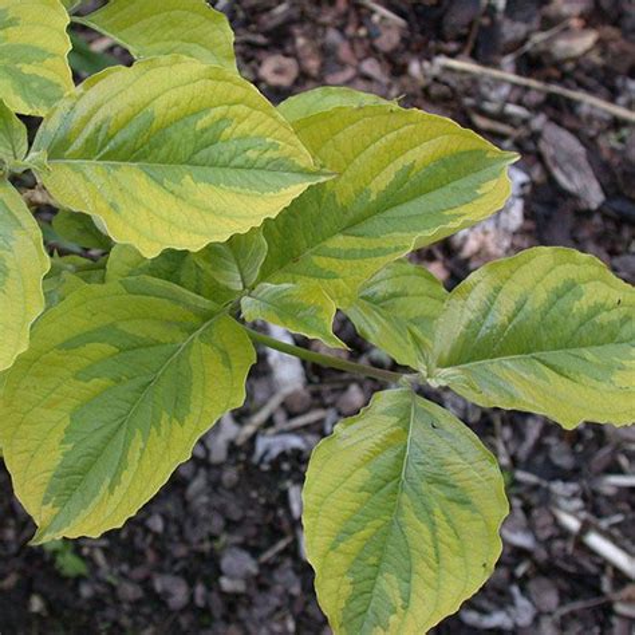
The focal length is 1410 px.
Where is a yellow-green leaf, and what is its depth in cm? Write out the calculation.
Position in the image: (173, 154)
Opposite edges: (36, 141), (323, 176)
Apparent size = sqrt((323 - 36)^2 + (176 - 141)^2) = 289 px
True size: about 8.2 cm
Distance = focal length * true size / apparent size = 1410 * 8.2 / 289 = 40.0 cm
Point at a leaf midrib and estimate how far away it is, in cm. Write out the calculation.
Position in the image: (189, 166)
Opposite edges: (47, 161), (328, 174)
Apparent size = sqrt((328 - 47)^2 + (174 - 161)^2) = 281 px
True size: about 8.0 cm
Distance = focal length * true size / apparent size = 1410 * 8.0 / 281 = 40.1 cm
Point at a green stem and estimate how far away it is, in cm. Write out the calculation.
Position in the image: (331, 361)
Opposite edges: (247, 332), (411, 383)
Apparent size = sqrt((411 - 247)^2 + (383 - 332)^2) = 172 px
True size: about 5.5 cm
Distance = focal length * true size / apparent size = 1410 * 5.5 / 172 = 45.1 cm
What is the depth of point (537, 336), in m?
0.447
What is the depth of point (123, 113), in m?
0.400
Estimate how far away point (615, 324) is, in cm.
44.7
